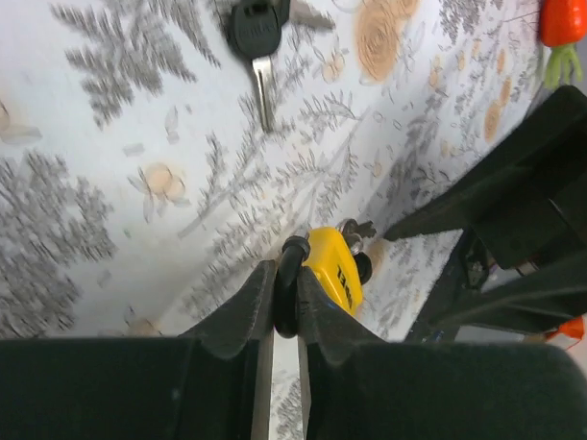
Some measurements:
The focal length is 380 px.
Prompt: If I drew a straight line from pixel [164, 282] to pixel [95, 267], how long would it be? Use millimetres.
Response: About 29 millimetres.

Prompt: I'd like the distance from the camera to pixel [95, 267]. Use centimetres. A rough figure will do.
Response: About 13 centimetres.

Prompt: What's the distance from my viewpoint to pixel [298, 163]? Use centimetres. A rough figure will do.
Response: About 19 centimetres.

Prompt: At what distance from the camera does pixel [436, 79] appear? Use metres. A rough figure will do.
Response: About 0.28 metres.

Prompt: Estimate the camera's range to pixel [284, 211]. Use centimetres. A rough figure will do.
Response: About 19 centimetres.

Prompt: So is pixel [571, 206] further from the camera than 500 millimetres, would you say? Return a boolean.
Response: False

